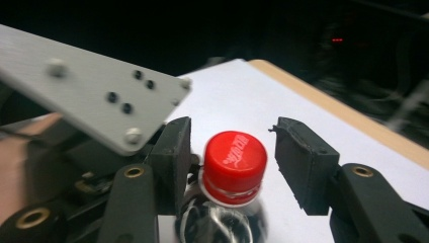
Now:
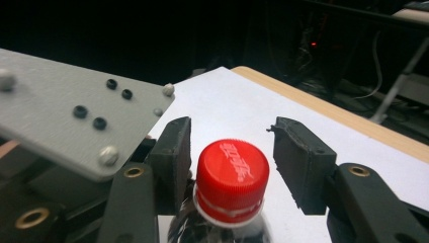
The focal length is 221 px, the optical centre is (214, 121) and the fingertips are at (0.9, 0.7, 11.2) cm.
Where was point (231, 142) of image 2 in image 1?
[236, 134]
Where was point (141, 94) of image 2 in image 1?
[162, 85]
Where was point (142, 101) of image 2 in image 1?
[162, 91]
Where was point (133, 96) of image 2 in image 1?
[155, 86]
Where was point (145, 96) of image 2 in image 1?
[165, 87]
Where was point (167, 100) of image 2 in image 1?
[184, 92]
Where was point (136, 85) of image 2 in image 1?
[158, 76]
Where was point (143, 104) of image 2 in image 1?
[163, 94]
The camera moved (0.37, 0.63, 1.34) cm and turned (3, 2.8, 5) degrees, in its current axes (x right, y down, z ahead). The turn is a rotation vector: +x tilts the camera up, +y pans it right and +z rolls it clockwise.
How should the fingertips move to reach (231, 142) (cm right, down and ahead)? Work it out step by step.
Same point in image 1: (236, 134)
Lens distortion: small
With the camera's turn undone = (236, 134) rotated by (-3, -2.8, -5) degrees = (227, 144)
Shift in x = 227 − 231 = -4 px, too small to triangulate
Depth ≈ 8.9 cm
Right of the camera = (x − centre x) × depth ÷ focal length = (231 − 214) × 8.9 ÷ 221 = 0.7 cm
Down from the camera = (y − centre y) × depth ÷ focal length = (142 − 121) × 8.9 ÷ 221 = 0.8 cm
Offset = (right, down, depth) − fingertips = (0.7, 0.8, 8.9) − (0.9, 0.7, 11.2) = (-0.2, 0.1, -2.3) cm
Between the fingers? yes
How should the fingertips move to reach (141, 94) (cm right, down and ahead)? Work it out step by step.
Same point in image 1: (162, 85)
Lens distortion: small
With the camera's turn undone = (162, 85) rotated by (-3, -2.8, -5) degrees = (148, 102)
Shift in y = 102 − 94 = 8 px, too small to triangulate
Depth ≈ 10.1 cm
Right of the camera = (x − centre x) × depth ÷ focal length = (141 − 214) × 10.1 ÷ 221 = -3.3 cm
Down from the camera = (y − centre y) × depth ÷ focal length = (94 − 121) × 10.1 ÷ 221 = -1.2 cm
Offset = (right, down, depth) − fingertips = (-3.3, -1.2, 10.1) − (0.9, 0.7, 11.2) = (-4.2, -1.9, -1.1) cm
Between the fingers? no
